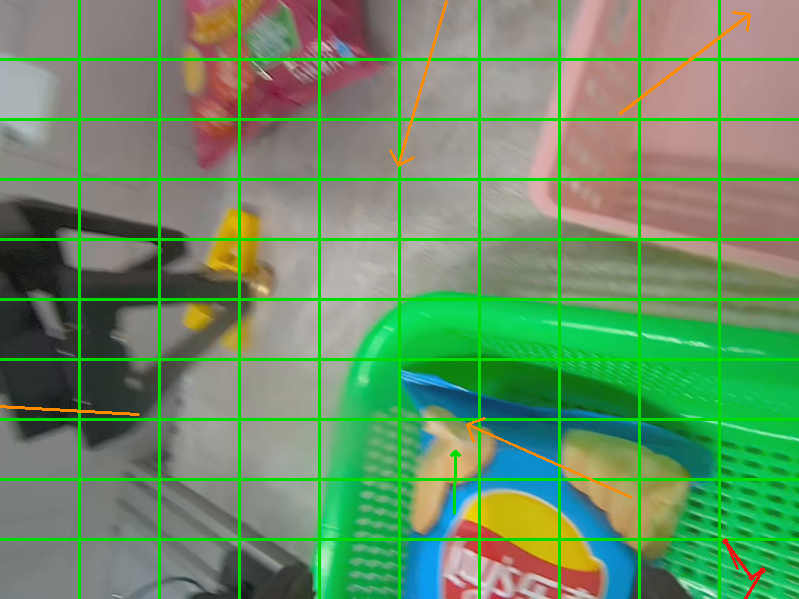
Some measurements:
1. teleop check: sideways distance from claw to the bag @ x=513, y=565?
0.018 m right, approximately.
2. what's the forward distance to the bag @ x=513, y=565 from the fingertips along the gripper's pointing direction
Around 0.103 m to go.
